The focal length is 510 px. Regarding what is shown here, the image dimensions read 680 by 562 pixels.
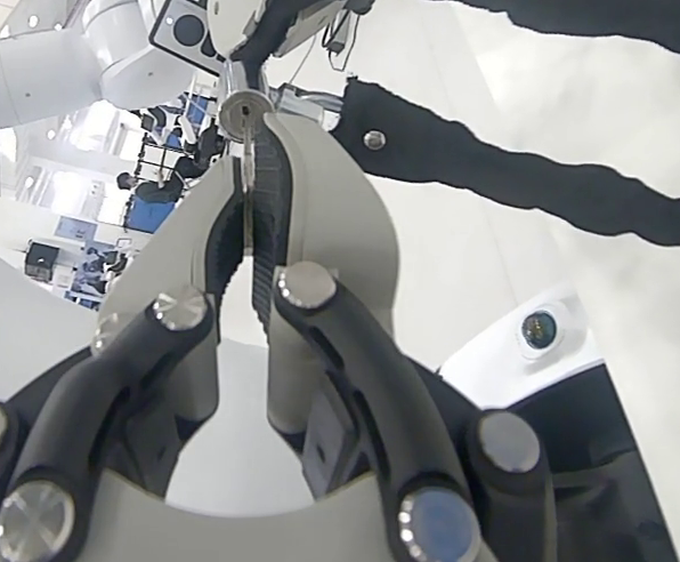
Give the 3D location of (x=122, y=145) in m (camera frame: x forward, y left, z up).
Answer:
(4.495, 2.085, 1.266)

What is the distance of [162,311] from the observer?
0.272ft

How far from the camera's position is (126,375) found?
0.248 feet

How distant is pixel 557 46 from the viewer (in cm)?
39.6

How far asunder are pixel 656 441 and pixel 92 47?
0.547 metres

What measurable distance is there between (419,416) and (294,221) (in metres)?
0.039

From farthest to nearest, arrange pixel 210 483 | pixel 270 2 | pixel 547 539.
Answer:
pixel 210 483 > pixel 270 2 > pixel 547 539

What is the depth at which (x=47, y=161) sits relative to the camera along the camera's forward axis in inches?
166.15

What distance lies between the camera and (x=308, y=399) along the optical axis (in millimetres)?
97

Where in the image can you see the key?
[242,138]

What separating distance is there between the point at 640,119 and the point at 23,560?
378 mm

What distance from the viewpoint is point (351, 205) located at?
9.8 centimetres

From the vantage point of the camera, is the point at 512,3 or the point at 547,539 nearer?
the point at 547,539

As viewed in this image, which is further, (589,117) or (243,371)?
(243,371)

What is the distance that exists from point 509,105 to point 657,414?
0.245 m

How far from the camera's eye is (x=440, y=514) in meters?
0.067

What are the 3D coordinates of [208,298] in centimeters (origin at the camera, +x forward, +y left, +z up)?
(8.7, 2.2, -0.2)

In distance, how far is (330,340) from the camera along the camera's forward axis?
3.20 inches
